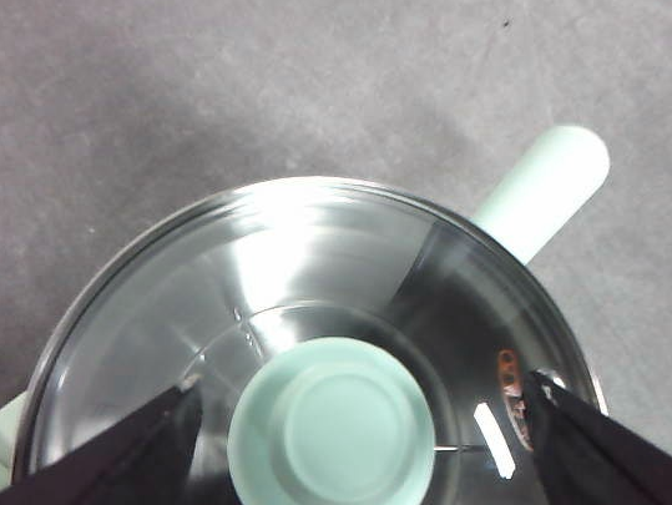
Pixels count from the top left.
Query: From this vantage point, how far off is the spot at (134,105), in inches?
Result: 13.6 inches
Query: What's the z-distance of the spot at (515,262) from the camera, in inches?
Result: 6.8 inches
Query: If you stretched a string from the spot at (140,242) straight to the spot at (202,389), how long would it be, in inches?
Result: 1.9 inches
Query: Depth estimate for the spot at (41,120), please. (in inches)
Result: 13.3 inches
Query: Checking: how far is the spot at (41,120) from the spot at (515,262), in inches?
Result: 11.4 inches
